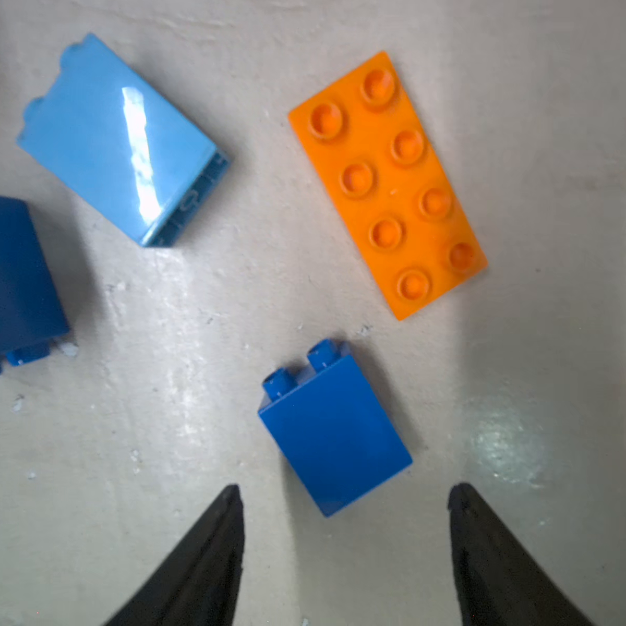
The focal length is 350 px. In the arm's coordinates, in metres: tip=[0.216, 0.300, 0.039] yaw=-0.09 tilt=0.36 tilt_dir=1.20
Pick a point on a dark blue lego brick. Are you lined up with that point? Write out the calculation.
Dark blue lego brick: at (323, 416)
Going straight down, the gripper lands at: (345, 482)
Gap right in the picture: about -0.007 m
Gap up in the picture: about 0.020 m
Picture right, in the arm's axes = (cos(yaw), sin(yaw)) = (cos(-0.09), sin(-0.09)) = (0.996, -0.090)
Picture up, in the arm's axes = (-sin(yaw), cos(yaw)) = (0.090, 0.996)
Move = gap right * picture right + gap up * picture up = -0.007 * (0.996, -0.090) + 0.020 * (0.090, 0.996) = (-0.005, 0.021) m
Goal = tip + move = (0.216, 0.300) + (-0.005, 0.021) = (0.211, 0.321) m
Length of the move = sqrt((-0.005)^2 + 0.021^2) = 0.022 m
Lined up (within 0.02 m)? 0.022 >= 0.02, so no
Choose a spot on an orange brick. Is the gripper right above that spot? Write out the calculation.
Orange brick: at (358, 127)
Going straight down, the gripper lands at: (345, 482)
Gap right in the picture: about 0.003 m
Gap up in the picture: about 0.098 m
Picture right, in the arm's axes = (cos(yaw), sin(yaw)) = (cos(-0.09), sin(-0.09)) = (0.996, -0.090)
Picture up, in the arm's axes = (-sin(yaw), cos(yaw)) = (0.090, 0.996)
Move = gap right * picture right + gap up * picture up = 0.003 * (0.996, -0.090) + 0.098 * (0.090, 0.996) = (0.012, 0.097) m
Goal = tip + move = (0.216, 0.300) + (0.012, 0.097) = (0.228, 0.397) m
Length of the move = sqrt(0.012^2 + 0.097^2) = 0.098 m
Lined up (within 0.02 m)? 0.098 >= 0.02, so no
